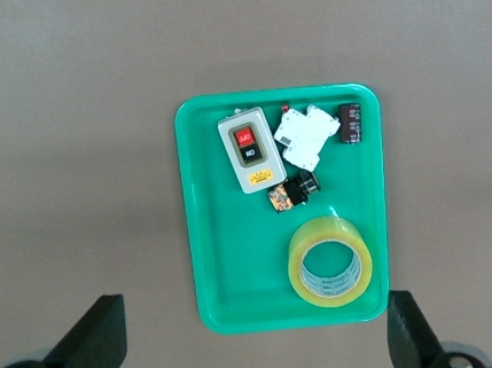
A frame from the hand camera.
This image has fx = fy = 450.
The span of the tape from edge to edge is 10.7 cm.
